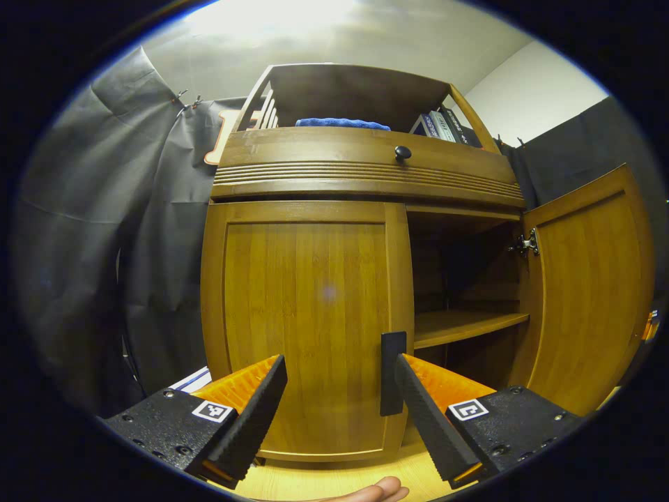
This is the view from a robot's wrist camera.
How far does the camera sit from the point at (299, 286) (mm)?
Roughly 256 millimeters.
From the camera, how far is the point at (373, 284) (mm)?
Maybe 265 millimeters.
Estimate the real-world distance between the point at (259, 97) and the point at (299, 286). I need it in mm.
Best guess: 496 millimeters.
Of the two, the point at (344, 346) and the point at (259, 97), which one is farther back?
The point at (259, 97), I'd say.
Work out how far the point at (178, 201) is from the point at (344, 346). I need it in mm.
Approximately 693 millimeters.
